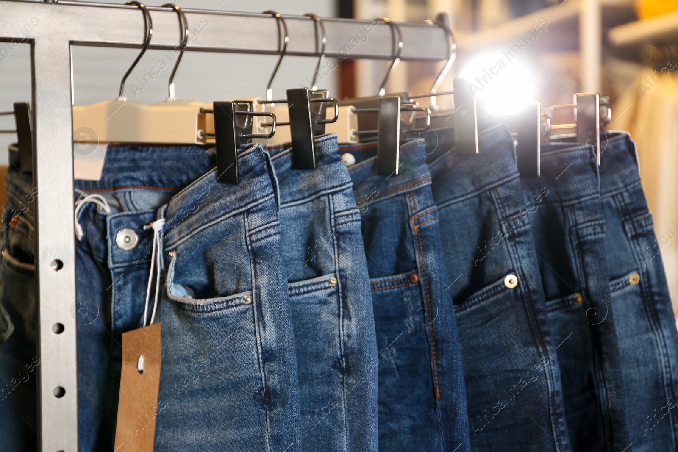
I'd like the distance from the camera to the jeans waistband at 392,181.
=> 25.6 inches
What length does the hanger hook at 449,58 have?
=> 3.9 inches
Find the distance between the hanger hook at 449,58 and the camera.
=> 31.2 inches
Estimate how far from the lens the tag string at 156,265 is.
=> 24.4 inches
